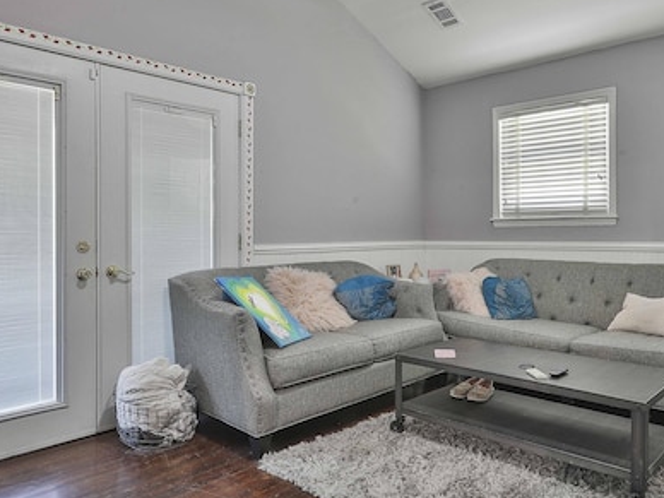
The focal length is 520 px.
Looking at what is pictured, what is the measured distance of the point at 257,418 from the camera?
2.51 metres

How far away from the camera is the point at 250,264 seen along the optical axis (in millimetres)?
3601

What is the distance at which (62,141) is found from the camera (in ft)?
9.14

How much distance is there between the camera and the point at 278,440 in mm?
2759

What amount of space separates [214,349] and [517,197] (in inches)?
112

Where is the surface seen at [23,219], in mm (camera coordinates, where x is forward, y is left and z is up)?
(2681, 1494, 143)

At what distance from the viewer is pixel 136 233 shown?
307 cm

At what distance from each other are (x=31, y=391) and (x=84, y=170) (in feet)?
3.74

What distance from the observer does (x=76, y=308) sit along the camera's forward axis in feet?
9.33

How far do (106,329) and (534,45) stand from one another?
358 centimetres

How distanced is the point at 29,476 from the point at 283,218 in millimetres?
2101

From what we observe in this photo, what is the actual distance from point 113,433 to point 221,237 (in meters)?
1.28

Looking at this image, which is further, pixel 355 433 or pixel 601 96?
pixel 601 96

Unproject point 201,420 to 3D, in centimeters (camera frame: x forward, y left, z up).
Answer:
(309, 74, -99)

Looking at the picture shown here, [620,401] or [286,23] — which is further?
[286,23]

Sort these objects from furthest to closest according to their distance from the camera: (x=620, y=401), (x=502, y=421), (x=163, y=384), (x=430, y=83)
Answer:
(x=430, y=83) > (x=163, y=384) > (x=502, y=421) > (x=620, y=401)

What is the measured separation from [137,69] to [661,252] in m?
3.61

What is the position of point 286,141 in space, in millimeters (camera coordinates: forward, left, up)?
(3835, 316, 784)

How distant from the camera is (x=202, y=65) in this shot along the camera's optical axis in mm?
3366

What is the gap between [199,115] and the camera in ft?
10.9

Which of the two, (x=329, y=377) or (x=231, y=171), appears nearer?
(x=329, y=377)

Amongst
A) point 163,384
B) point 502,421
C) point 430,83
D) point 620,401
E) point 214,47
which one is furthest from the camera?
point 430,83

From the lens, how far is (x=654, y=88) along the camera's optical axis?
3.53 metres
